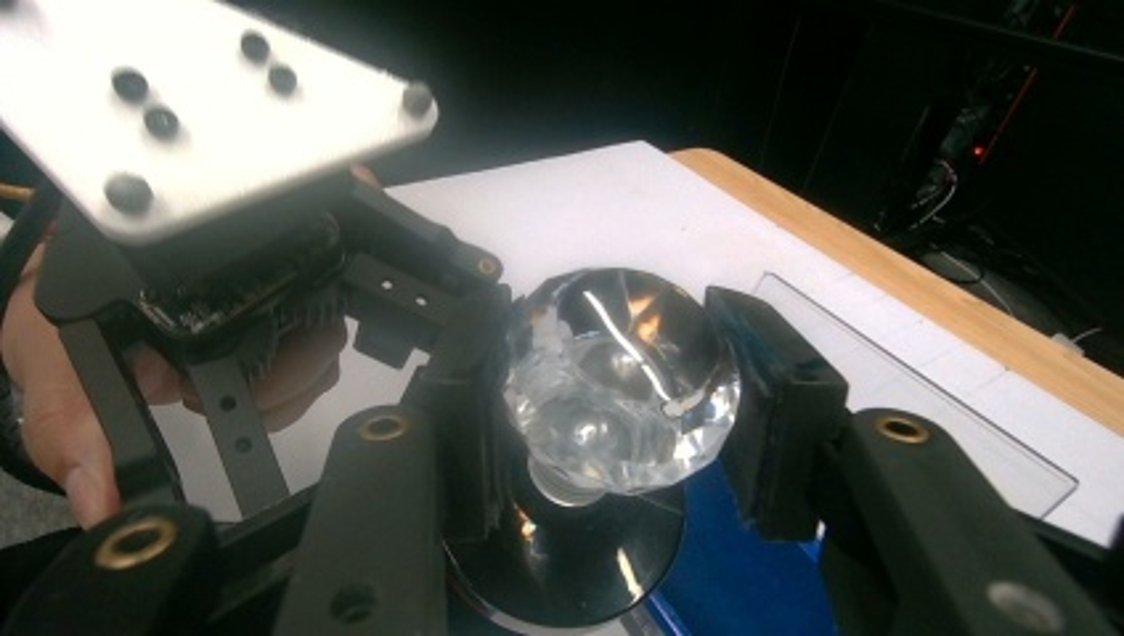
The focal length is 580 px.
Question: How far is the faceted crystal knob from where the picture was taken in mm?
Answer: 86 mm

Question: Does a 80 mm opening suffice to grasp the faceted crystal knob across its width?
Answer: yes

